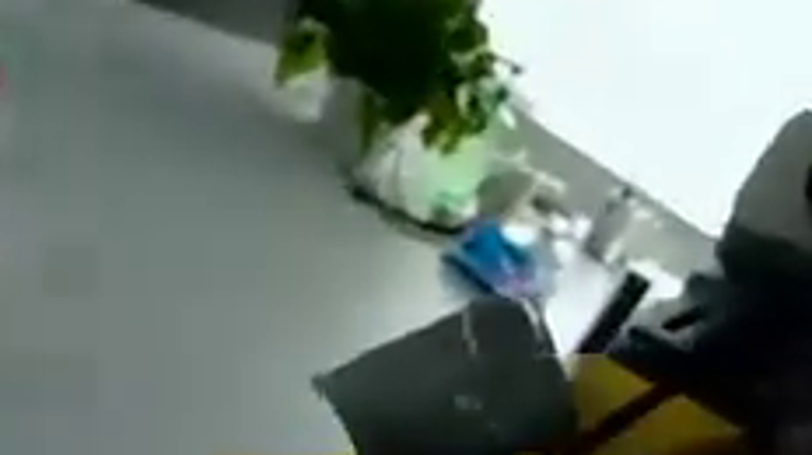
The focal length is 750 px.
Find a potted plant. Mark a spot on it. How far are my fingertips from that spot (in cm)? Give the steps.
Where the fingertips would meet: pixel (433, 415), depth ≈ 12.4 cm
Potted plant: pixel (400, 40), depth ≈ 114.4 cm
Ahead = object depth - fingertip depth = 114.4 - 12.4 = 102.0 cm
Right of the fingertips ≈ -7.0 cm
Down from the fingertips ≈ -18.7 cm
Straight-line distance = √(ahead² + right² + down²) = √(102.0² + (-7.0)² + (-18.7)²) = 103.9 cm
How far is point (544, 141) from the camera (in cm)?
255.4
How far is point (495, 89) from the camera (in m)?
1.290
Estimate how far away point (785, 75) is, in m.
2.275
